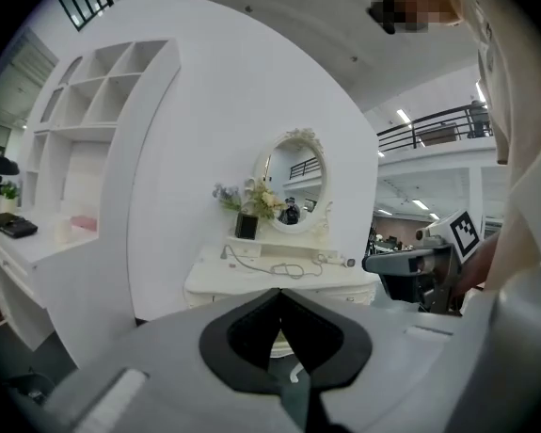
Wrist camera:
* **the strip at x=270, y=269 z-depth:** 23.3 inches
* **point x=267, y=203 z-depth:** 29.2 inches
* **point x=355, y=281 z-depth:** 23.3 inches
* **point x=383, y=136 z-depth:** 118.2 inches
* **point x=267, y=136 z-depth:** 34.4 inches
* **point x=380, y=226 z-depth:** 246.1 inches
